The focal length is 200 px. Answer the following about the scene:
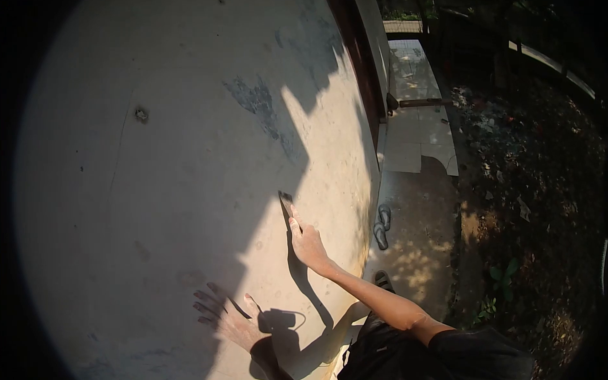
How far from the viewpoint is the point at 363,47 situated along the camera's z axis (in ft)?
4.520

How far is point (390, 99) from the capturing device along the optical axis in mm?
2277

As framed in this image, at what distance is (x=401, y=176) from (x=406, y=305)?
5.472 ft

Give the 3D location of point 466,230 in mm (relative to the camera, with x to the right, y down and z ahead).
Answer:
(1681, 415, 1518)

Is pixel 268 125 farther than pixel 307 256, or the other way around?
pixel 268 125

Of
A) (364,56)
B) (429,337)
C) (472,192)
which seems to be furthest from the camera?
(472,192)

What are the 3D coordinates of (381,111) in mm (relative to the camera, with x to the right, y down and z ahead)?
(918, -957, 2119)

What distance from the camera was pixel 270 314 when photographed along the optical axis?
446mm

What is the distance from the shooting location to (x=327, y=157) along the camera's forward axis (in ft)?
2.291

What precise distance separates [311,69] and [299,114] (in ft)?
0.611

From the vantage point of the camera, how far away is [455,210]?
1.335m

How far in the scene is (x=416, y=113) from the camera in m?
2.078

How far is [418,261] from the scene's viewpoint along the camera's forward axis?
1312mm

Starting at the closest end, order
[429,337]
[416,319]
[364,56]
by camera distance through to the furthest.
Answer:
[429,337], [416,319], [364,56]

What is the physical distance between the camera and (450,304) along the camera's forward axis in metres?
0.990

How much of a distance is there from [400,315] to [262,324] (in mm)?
268

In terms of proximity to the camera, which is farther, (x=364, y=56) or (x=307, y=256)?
(x=364, y=56)

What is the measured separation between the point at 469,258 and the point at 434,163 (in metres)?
1.066

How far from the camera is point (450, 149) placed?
1642 millimetres

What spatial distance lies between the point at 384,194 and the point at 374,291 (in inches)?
60.89

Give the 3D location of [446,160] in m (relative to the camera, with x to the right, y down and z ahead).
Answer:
(1.416, -0.304, 1.593)

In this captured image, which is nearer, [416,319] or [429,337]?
[429,337]

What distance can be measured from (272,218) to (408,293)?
4.372 ft
